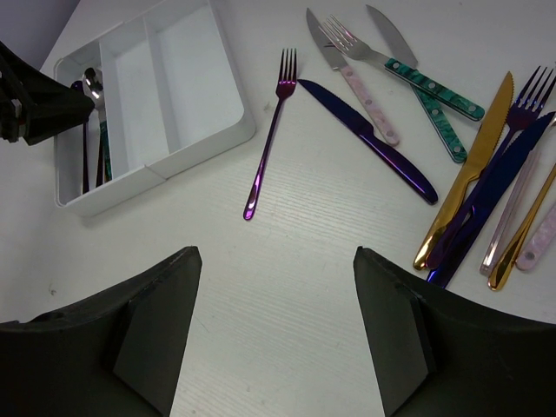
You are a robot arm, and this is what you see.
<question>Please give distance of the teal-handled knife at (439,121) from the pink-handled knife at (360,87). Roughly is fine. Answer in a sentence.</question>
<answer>The teal-handled knife at (439,121) and the pink-handled knife at (360,87) are 92 millimeters apart.</answer>
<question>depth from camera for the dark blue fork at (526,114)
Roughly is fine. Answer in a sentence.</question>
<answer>Relative to the camera, the dark blue fork at (526,114) sits at a depth of 309 millimeters.</answer>
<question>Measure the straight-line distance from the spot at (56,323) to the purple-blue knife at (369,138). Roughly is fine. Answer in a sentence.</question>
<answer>The distance from the spot at (56,323) to the purple-blue knife at (369,138) is 332 millimeters.</answer>
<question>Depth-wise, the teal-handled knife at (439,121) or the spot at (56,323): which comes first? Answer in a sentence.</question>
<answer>For the teal-handled knife at (439,121) versus the spot at (56,323), closer to the camera is the spot at (56,323).</answer>
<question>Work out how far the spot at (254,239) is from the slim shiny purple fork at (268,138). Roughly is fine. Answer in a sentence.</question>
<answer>Measured point to point, the spot at (254,239) and the slim shiny purple fork at (268,138) are 118 millimeters apart.</answer>
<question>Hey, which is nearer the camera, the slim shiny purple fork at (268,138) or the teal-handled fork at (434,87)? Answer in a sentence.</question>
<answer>Of the slim shiny purple fork at (268,138) and the teal-handled fork at (434,87), nearest the camera position is the teal-handled fork.</answer>
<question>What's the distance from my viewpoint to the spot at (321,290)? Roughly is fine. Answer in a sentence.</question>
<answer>The camera is separated from the spot at (321,290) by 322 millimeters.</answer>
